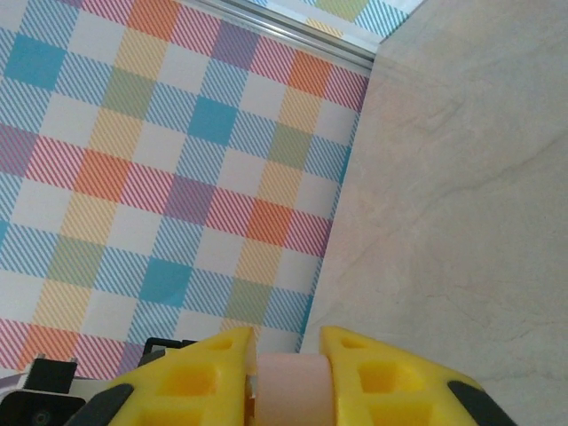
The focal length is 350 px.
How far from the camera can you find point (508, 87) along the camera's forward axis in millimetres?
356

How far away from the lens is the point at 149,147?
702 millimetres

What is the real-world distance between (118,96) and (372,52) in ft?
1.82

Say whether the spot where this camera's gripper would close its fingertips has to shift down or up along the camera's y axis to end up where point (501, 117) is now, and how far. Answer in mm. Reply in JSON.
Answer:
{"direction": "up", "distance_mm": 134}

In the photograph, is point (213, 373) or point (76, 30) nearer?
point (213, 373)

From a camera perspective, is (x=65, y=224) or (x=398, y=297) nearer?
(x=398, y=297)

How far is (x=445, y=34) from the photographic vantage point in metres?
0.50

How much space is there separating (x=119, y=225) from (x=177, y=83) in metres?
0.31

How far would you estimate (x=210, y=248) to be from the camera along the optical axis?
72.7cm

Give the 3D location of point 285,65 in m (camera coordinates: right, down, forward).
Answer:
(0.012, -0.331, 0.773)

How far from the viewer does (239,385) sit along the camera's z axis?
68mm

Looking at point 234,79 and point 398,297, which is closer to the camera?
point 398,297

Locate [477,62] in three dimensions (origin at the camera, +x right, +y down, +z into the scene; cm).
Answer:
(23.8, -18.3, 41.6)

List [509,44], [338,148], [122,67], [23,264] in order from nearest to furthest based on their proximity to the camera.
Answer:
[509,44] < [23,264] < [122,67] < [338,148]

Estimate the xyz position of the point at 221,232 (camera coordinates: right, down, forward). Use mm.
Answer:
(-122, 37, 732)

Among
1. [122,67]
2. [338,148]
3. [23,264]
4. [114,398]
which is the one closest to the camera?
[114,398]

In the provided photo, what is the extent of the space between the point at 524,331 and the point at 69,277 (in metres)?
0.71

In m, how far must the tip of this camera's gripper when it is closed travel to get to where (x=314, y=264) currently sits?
0.69

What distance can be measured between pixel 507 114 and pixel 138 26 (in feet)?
2.25

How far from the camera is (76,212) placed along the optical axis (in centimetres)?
66.6

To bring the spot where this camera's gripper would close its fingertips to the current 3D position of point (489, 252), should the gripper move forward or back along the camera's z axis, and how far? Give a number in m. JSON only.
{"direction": "forward", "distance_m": 0.231}

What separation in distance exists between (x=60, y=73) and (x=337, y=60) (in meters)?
0.57

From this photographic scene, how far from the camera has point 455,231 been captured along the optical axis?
14.72 inches

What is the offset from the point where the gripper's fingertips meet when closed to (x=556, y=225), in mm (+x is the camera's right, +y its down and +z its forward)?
(215, -26, 176)

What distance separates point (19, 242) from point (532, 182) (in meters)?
0.79

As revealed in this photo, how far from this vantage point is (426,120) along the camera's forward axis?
1.609 feet

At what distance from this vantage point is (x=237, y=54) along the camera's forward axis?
74.8cm
